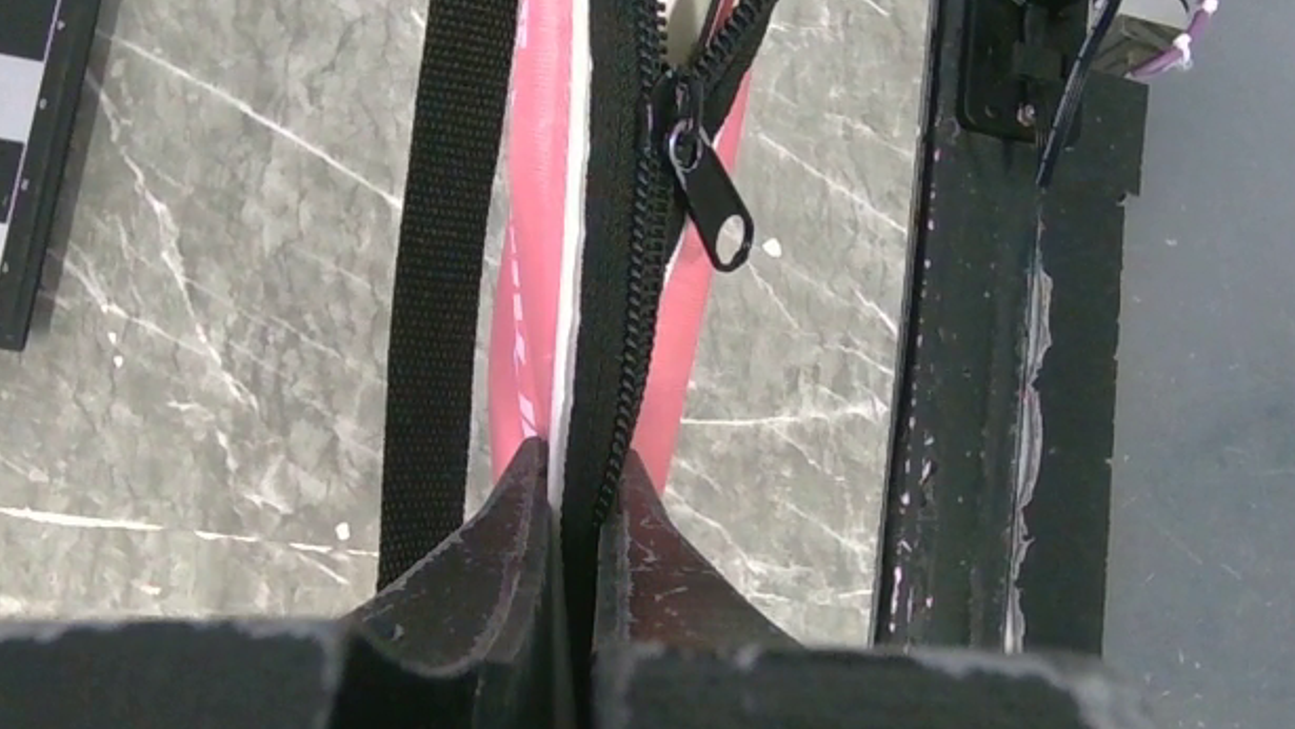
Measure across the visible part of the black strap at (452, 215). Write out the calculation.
True span ~ 1.7 cm
Edges: (402, 210), (486, 219)
Span in pixels = sqrt((486 - 402)**2 + (219 - 210)**2) = 84 px
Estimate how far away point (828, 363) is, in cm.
45.7
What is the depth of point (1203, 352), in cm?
49.7
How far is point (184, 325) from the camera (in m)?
0.400
